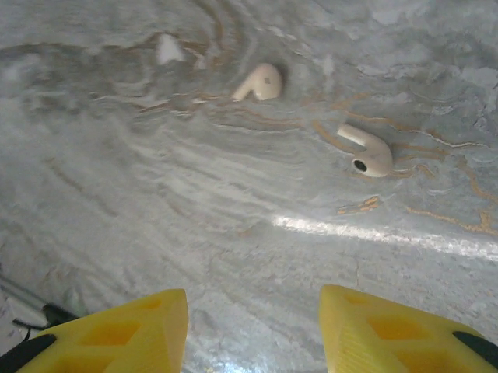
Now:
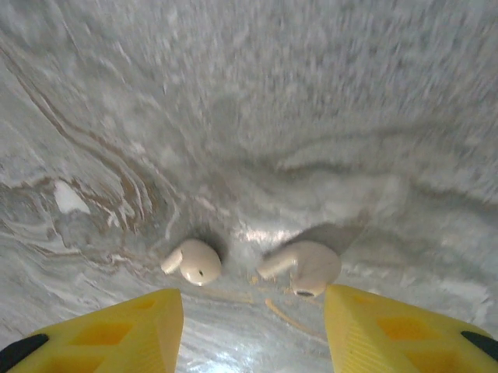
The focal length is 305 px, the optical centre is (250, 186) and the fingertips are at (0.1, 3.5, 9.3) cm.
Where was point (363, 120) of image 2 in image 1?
out of view
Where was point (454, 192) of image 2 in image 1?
out of view
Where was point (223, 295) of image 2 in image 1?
[278, 122]
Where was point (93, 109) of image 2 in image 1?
out of view
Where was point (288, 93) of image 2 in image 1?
out of view
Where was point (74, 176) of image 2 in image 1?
[177, 27]
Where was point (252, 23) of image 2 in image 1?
out of view
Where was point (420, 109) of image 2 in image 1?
out of view
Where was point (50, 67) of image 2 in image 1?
out of view
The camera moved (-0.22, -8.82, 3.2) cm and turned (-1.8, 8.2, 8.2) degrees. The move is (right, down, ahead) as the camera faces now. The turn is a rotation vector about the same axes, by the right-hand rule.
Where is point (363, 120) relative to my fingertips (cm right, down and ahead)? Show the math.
Match in image 1: out of view, so can't triangulate
Depth ≈ 8.3 cm
Right of the camera = (x − centre x) × depth ÷ focal length = (363 − 250) × 8.3 ÷ 305 = 3.1 cm
Down from the camera = (y − centre y) × depth ÷ focal length = (120 − 186) × 8.3 ÷ 305 = -1.8 cm
Offset = (right, down, depth) − fingertips = (3.1, -1.8, 8.3) − (0.1, 3.5, 9.3) = (3.0, -5.3, -1.0) cm
Would closing now pinch that exact spot? no
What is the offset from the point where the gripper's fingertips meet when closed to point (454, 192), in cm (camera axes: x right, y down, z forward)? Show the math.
Match in image 1: out of view, so can't triangulate
Depth ≈ 8.2 cm
Right of the camera = (x − centre x) × depth ÷ focal length = (454 − 250) × 8.2 ÷ 305 = 5.5 cm
Down from the camera = (y − centre y) × depth ÷ focal length = (192 − 186) × 8.2 ÷ 305 = 0.2 cm
Offset = (right, down, depth) − fingertips = (5.5, 0.2, 8.2) − (0.1, 3.5, 9.3) = (5.4, -3.3, -1.1) cm
Would closing now pinch that exact spot? no
